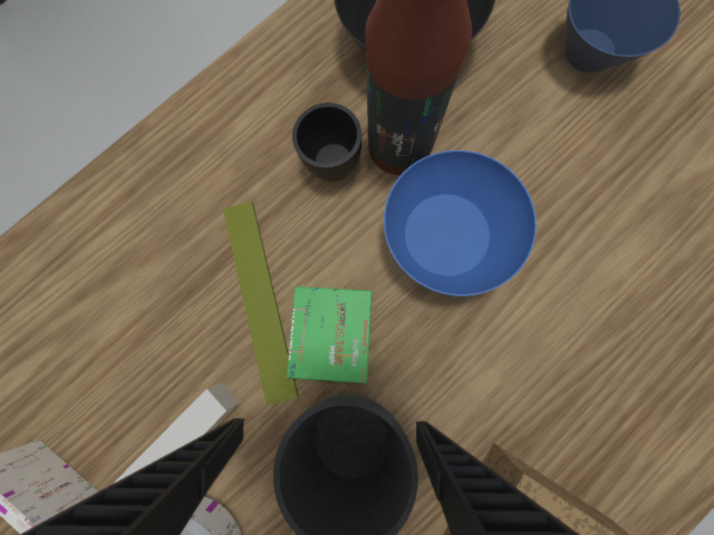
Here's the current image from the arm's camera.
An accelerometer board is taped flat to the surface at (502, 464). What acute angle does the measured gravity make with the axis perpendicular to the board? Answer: 90 deg
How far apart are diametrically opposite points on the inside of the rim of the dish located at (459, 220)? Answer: 0.10 metres
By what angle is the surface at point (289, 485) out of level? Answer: 84 deg
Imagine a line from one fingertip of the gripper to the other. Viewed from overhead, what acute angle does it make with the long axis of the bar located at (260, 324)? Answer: 74 deg
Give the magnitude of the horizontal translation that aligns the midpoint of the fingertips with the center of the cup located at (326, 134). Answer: 0.19 metres
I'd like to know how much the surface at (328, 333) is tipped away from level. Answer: 0 deg
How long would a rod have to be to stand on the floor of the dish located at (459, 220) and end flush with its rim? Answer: 0.04 metres
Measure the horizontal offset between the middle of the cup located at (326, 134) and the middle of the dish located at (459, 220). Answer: 0.12 metres
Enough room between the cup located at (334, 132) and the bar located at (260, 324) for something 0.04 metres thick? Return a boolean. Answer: true
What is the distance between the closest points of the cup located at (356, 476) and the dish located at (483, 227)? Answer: 0.08 metres
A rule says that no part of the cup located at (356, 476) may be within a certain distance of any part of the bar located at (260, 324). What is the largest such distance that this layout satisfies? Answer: 0.02 metres
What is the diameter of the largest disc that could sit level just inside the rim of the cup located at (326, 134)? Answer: 0.05 metres
